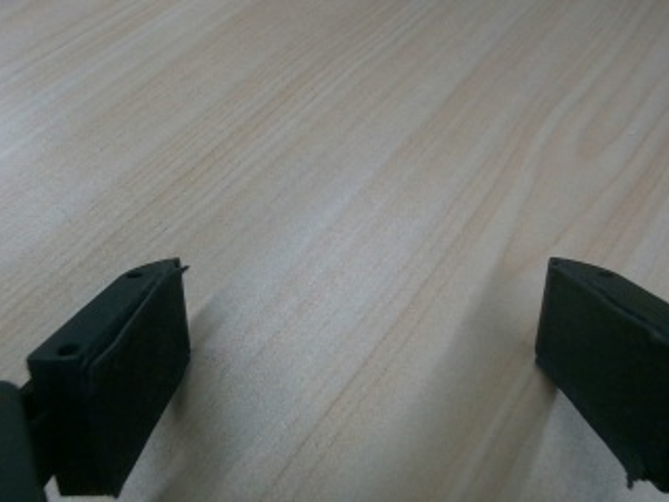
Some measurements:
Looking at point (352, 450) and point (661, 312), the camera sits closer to point (661, 312).
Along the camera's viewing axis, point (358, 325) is 0.108 m out.
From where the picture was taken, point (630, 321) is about 0.069 m away.
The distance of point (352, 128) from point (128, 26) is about 0.092 m.
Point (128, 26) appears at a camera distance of 0.160 m.
